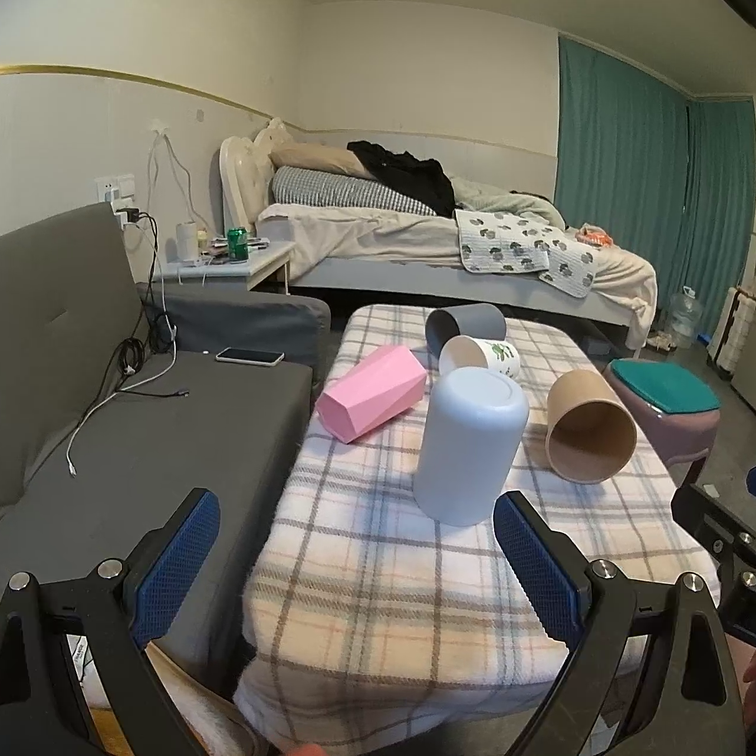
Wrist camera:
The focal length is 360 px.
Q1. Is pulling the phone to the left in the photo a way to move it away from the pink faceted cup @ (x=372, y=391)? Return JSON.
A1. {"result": "yes"}

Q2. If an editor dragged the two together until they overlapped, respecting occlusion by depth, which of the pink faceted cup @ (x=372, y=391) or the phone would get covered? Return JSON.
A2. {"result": "the phone"}

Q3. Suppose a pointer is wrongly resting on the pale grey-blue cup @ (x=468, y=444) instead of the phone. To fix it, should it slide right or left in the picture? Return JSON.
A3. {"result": "left"}

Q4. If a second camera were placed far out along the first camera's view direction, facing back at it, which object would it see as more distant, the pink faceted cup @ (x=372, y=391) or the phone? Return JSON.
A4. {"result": "the pink faceted cup"}

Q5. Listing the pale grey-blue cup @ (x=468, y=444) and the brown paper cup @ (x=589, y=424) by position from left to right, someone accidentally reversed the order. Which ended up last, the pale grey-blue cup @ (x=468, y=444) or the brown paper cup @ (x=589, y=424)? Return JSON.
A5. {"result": "the pale grey-blue cup"}

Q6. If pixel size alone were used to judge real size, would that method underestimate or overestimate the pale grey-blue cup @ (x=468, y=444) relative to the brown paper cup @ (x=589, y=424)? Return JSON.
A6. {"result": "overestimate"}

